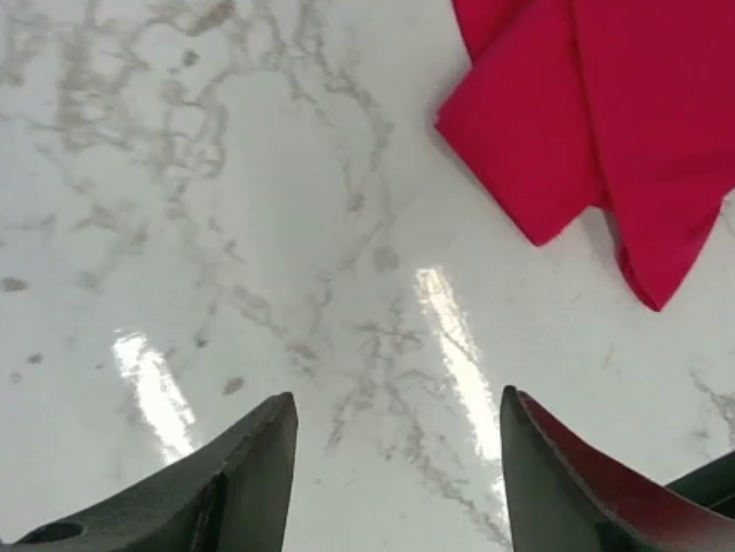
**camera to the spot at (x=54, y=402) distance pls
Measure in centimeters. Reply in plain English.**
The spot at (x=54, y=402) lies at roughly 29.2 centimeters from the camera.

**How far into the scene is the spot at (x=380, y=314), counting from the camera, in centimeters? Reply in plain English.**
The spot at (x=380, y=314) has a depth from the camera of 31.5 centimeters.

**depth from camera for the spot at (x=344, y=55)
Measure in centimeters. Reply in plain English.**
The spot at (x=344, y=55) appears at a camera distance of 31.7 centimeters.

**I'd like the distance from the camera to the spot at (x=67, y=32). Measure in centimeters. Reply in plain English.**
In camera coordinates, the spot at (x=67, y=32) has a depth of 29.8 centimeters.

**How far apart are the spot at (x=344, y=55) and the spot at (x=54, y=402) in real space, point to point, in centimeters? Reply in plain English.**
The real-world distance between the spot at (x=344, y=55) and the spot at (x=54, y=402) is approximately 20.6 centimeters.

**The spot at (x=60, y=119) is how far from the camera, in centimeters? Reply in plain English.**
The spot at (x=60, y=119) is at a depth of 29.7 centimeters.

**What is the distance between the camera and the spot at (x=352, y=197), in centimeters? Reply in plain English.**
The camera sees the spot at (x=352, y=197) at a depth of 31.5 centimeters.

